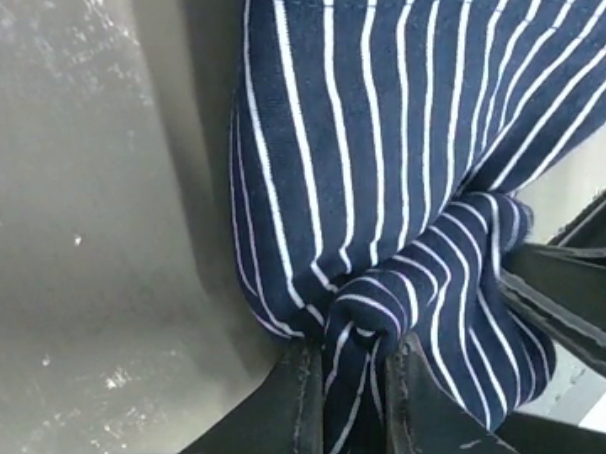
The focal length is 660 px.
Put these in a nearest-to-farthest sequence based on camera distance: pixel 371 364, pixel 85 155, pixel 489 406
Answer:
pixel 85 155, pixel 371 364, pixel 489 406

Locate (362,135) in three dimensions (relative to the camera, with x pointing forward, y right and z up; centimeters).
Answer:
(12.2, 1.1, 1.7)

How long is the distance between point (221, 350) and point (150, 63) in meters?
0.07

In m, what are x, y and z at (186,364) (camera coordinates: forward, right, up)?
(0.139, -0.024, -0.029)

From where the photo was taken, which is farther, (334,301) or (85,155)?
(334,301)

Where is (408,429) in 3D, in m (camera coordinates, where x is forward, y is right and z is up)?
(0.087, 0.014, -0.028)

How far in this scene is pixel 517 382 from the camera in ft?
0.54

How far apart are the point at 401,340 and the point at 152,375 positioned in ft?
0.17

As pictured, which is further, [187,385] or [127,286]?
[187,385]

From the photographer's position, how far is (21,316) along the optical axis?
0.360 feet

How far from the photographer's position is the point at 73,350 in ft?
0.39

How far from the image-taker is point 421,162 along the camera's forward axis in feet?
0.44

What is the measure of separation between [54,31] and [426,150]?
7.2 centimetres

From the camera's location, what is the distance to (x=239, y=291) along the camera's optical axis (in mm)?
140

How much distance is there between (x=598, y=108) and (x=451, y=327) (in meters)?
0.07

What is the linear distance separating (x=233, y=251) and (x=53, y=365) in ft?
0.13

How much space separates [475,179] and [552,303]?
37 millimetres

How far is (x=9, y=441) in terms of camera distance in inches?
4.66

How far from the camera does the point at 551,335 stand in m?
0.16

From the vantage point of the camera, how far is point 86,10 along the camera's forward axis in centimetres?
9.6

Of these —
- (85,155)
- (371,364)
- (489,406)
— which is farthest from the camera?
(489,406)

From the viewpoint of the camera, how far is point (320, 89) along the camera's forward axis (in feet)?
0.37
